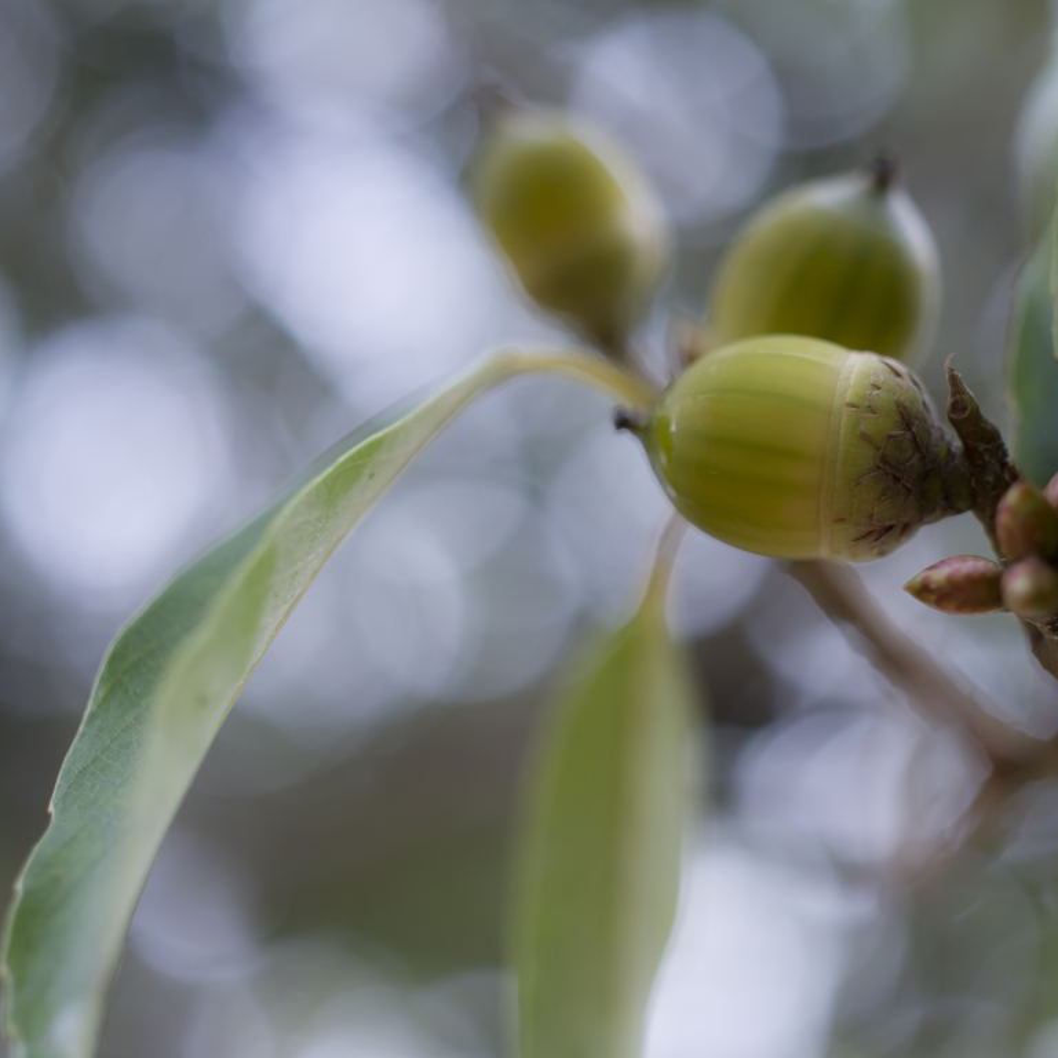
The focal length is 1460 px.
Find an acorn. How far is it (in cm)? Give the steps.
Location: (802, 451)
Opposite edges: (619, 419), (966, 478)
Size in pixels = √((966 − 619)² + (478 − 419)²) = 352 px
Physical size ≈ 2.0 cm
Depth = focal length × physical size / size in pixels = 1460 × 2.0 / 352 = 8.3 cm
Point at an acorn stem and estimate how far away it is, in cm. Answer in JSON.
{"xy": [989, 495], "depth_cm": 8.1}
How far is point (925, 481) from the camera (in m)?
0.082
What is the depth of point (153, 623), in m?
0.076
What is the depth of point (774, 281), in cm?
10.4
